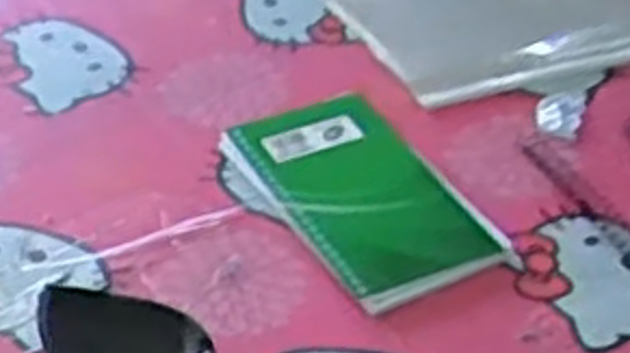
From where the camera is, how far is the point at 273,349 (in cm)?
55.5

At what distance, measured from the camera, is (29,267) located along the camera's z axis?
0.575m

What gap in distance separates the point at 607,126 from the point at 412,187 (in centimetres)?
11.5

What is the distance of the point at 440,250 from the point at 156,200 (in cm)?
13.6

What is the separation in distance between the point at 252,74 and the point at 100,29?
0.094m

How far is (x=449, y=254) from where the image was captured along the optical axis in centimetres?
59.7

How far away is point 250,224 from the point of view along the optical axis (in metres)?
0.613

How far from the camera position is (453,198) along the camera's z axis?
631 mm

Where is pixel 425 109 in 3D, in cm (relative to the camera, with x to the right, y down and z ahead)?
(5.6, -3.4, 67.6)

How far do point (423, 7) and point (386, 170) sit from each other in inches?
6.19

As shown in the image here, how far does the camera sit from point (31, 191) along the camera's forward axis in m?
0.615

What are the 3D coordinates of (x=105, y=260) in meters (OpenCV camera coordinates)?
(-0.095, 0.038, 0.584)

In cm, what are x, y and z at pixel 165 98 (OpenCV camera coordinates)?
(-7.9, -4.1, 68.7)

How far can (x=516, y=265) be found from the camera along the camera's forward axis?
606 mm

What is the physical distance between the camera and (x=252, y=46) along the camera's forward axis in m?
0.730

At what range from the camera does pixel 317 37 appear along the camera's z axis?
0.734 meters

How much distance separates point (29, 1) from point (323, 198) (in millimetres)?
233
